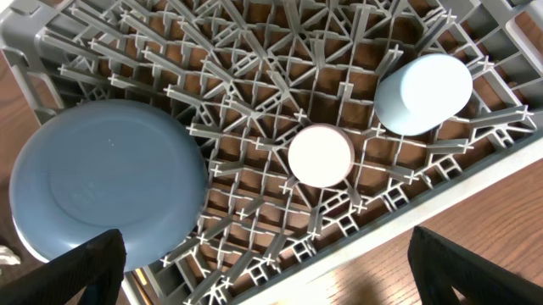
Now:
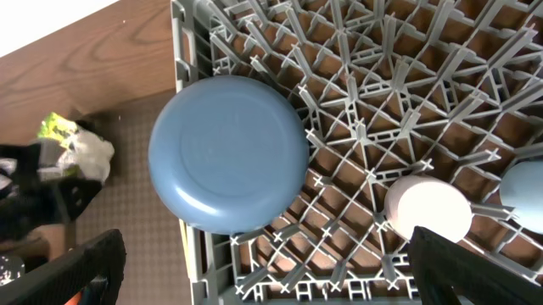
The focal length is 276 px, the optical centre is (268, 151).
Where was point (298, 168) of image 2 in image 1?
[192, 165]
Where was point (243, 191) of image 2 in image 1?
[149, 210]
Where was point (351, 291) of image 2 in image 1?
[298, 255]
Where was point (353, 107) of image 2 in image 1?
[233, 87]
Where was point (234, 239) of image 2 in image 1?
[164, 260]
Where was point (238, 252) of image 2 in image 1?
[188, 267]
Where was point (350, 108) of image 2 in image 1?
[231, 89]
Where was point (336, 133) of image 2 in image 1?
[229, 118]
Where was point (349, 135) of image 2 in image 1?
[240, 116]
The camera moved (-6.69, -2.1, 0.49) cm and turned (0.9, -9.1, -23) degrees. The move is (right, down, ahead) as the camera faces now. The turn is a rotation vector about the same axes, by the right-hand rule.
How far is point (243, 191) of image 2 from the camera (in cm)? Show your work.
Match in image 1: (149, 210)
Lens distortion: small
Without the rotation = (149, 210) rotated by (-0.9, 9.1, 23) degrees = (183, 171)
Disparity in x = 183 - 243 = -60 px
Pixels from centre = 183 - 268 = -85 px
Depth = (focal length * move right - pixels from centre * move ahead) / disparity = (276 * (-6.69) - (-85) * 0.49) / (-60) = (-1846.44 - (-41.65)) / (-60) = -1804.79 / (-60) = 30.1 cm
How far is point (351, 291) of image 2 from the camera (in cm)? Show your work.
Match in image 1: (298, 255)
Lens distortion: small
Without the rotation = (298, 255) rotated by (-0.9, 9.1, 23) degrees = (297, 274)
Disparity in x = 297 - 351 = -54 px
Pixels from centre = 297 - 268 = 29 px
Depth = (focal length * move right - pixels from centre * move ahead) / disparity = (276 * (-6.69) - 29 * 0.49) / (-54) = (-1846.44 - 14.21) / (-54) = -1860.65 / (-54) = 34.5 cm
